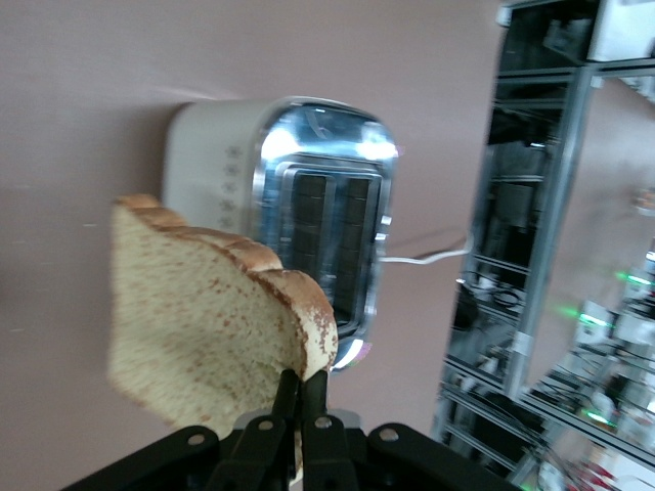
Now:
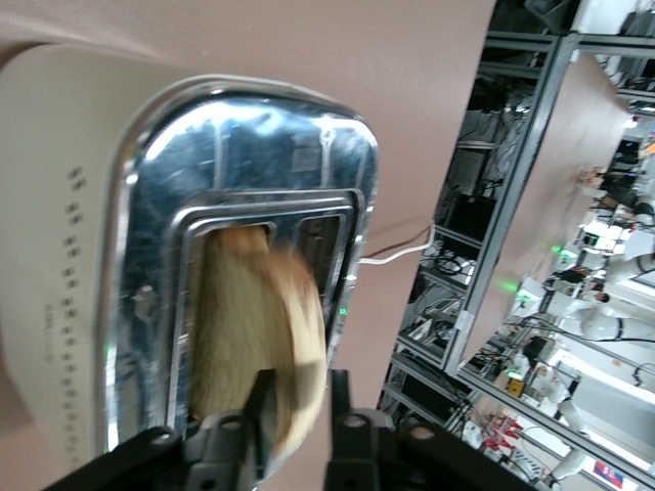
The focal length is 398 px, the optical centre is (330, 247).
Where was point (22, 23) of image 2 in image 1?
[184, 93]
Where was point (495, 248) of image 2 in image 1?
[543, 268]
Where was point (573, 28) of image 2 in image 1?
[589, 58]
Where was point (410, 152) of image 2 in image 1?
[440, 171]
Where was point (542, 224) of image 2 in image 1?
[596, 245]
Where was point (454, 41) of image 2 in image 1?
[468, 79]
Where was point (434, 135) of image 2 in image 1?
[460, 156]
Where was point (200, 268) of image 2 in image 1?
[293, 197]
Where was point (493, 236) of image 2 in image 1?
[539, 257]
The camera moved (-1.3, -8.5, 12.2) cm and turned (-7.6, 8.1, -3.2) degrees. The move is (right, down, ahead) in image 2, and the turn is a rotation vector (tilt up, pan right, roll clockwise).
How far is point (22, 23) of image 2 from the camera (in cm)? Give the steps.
Same point in image 1: (184, 93)
Lens distortion: small
Without the rotation = (184, 93) rotated by (7.6, -8.1, 3.2) degrees = (115, 5)
Disparity in x = 115 − 22 = 93 px
Pixels from centre = 115 − 330 = -215 px
Depth = (focal length × move right − pixels from centre × move ahead) / disparity = (398 × (-1.3) − (-215) × 12.2) / 93 = (-517.4 − (-2623)) / 93 = 2105.6 / 93 = 22.6 cm
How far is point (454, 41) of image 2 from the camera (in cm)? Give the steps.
Same point in image 1: (468, 79)
Lens distortion: small
Without the rotation = (468, 79) rotated by (7.6, -8.1, 3.2) degrees = (425, 28)
Disparity in x = 425 − 454 = -29 px
Pixels from centre = 425 − 330 = 95 px
Depth = (focal length × move right − pixels from centre × move ahead) / disparity = (398 × (-1.3) − 95 × 12.2) / (-29) = (-517.4 − 1159) / (-29) = -1676.4 / (-29) = 57.8 cm
